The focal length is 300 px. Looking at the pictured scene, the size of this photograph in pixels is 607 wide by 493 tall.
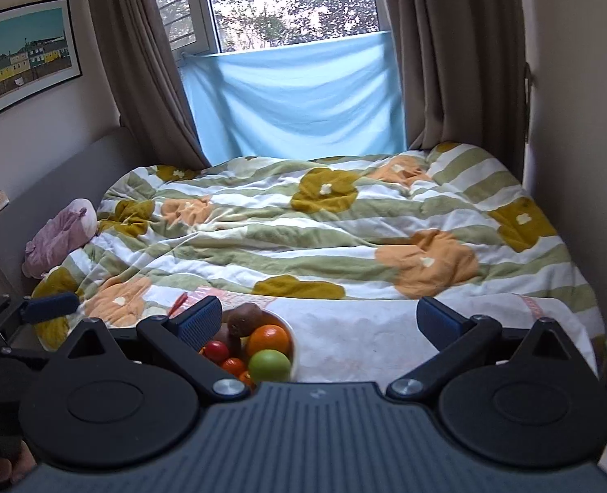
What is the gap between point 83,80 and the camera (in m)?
1.14

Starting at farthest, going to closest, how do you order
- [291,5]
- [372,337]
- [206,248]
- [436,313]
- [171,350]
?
[291,5] > [206,248] > [372,337] > [436,313] > [171,350]

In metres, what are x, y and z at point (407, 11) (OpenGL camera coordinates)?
(0.403, 0.917, -0.879)

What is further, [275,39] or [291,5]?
[275,39]

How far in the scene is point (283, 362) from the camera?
1.169 feet

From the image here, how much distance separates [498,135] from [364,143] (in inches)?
27.56

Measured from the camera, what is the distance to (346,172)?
109.7 centimetres

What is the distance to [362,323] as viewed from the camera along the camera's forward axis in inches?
18.03

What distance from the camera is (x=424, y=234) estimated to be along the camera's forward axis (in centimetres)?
84.6

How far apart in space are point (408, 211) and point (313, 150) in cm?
84.4

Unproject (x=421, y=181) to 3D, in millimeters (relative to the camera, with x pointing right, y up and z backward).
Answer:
(450, 243, -1083)

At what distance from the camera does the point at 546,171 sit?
97.0 cm

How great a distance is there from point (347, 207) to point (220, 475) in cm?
97.0

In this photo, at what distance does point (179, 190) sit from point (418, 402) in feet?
4.70

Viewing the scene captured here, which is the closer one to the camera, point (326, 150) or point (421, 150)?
point (421, 150)

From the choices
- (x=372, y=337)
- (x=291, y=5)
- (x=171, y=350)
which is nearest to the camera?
(x=171, y=350)

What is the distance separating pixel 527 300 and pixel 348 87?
1318 mm

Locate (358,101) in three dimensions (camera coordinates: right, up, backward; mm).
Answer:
(272, 728, -1400)

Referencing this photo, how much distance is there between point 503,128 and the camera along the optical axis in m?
1.12

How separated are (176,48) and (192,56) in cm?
14.2

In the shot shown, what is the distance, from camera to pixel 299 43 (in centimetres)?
128.0

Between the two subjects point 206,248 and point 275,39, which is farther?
point 275,39

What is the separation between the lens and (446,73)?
95.7 cm
